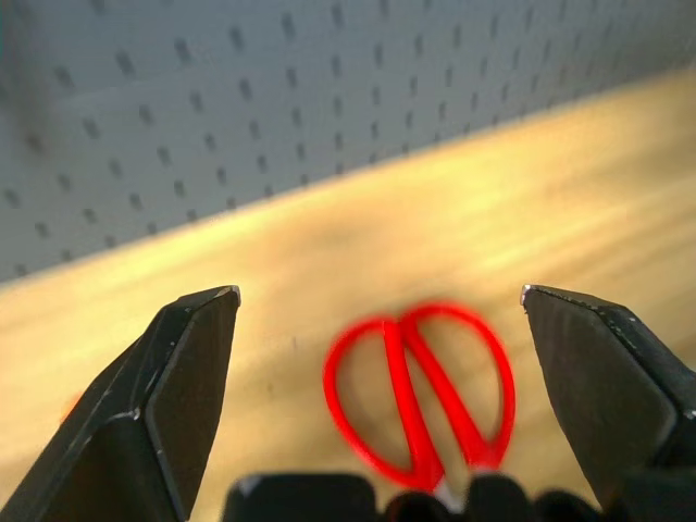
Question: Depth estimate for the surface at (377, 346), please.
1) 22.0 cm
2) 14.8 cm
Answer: 1) 22.0 cm

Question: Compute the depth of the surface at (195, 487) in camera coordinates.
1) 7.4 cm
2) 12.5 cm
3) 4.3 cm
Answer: 1) 7.4 cm

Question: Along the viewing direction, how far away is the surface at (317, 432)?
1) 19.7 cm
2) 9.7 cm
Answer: 1) 19.7 cm

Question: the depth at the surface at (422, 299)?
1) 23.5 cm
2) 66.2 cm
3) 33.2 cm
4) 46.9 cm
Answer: 1) 23.5 cm

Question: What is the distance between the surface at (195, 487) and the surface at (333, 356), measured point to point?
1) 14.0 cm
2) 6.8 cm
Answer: 1) 14.0 cm

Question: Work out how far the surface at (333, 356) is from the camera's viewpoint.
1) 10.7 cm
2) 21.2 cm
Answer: 2) 21.2 cm

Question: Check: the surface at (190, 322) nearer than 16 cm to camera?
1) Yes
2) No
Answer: 1) Yes

